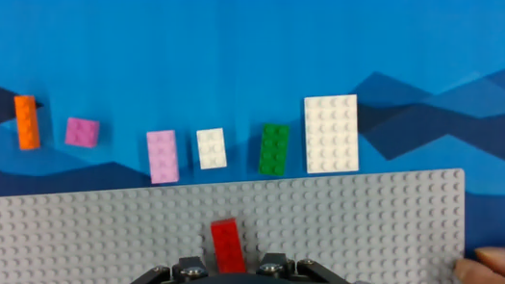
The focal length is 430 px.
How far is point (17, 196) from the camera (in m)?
0.281
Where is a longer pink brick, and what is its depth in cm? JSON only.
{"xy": [161, 140], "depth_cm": 26.8}
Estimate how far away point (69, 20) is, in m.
0.270
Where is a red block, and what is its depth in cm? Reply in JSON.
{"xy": [231, 263], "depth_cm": 27.6}
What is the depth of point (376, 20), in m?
0.270
